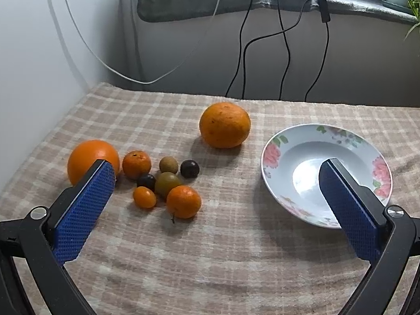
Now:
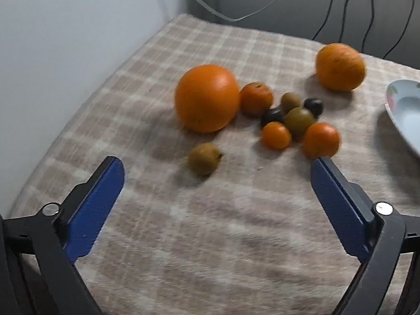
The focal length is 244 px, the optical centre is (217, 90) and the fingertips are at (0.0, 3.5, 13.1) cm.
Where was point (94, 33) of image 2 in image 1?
[16, 114]
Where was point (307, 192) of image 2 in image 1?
[167, 244]
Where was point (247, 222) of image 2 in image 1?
[113, 265]
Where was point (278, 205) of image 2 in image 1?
[138, 254]
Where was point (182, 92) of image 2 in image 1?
[71, 164]
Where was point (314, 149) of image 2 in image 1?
[172, 209]
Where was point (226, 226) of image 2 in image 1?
[97, 266]
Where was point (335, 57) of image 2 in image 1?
[212, 118]
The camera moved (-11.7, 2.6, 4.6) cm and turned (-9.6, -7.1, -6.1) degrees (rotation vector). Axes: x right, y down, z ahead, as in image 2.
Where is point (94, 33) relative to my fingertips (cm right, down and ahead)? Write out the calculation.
In image 1: (16, 114)
Lens distortion: too large to triangulate
Depth ≈ 26.3 cm
Right of the camera ≈ -15.0 cm
Down from the camera ≈ -6.9 cm
From the fingertips = (right, down, depth) − fingertips = (-15.0, -6.9, 26.3) − (0.0, 3.5, 13.1) = (-15.0, -10.4, 13.2) cm
Between the fingers? no
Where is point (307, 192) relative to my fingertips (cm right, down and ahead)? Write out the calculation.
In image 1: (167, 244)
Lens distortion: too large to triangulate
Depth ≈ 18.8 cm
Right of the camera ≈ 7.8 cm
Down from the camera ≈ 8.8 cm
From the fingertips = (right, down, depth) − fingertips = (7.8, 8.8, 18.8) − (0.0, 3.5, 13.1) = (7.8, 5.3, 5.7) cm
Between the fingers? no
